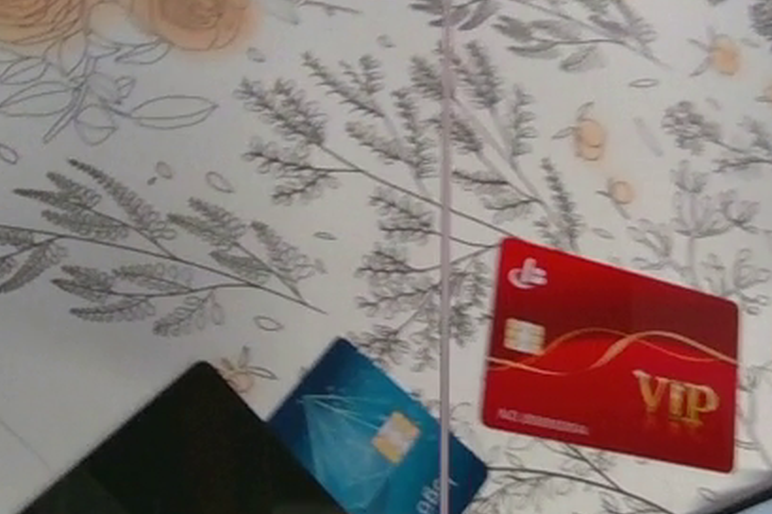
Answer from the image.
Does nudging the red VIP card at (x=612, y=344) on its left side, as the camera sees it, move it closer or farther, relative to the blue card at (x=352, y=424)? Answer: Farther
Sweeping a sheet leftward across the whole view, which ends up covered last: the blue card at (x=352, y=424) or the red VIP card at (x=612, y=344)? Answer: The blue card
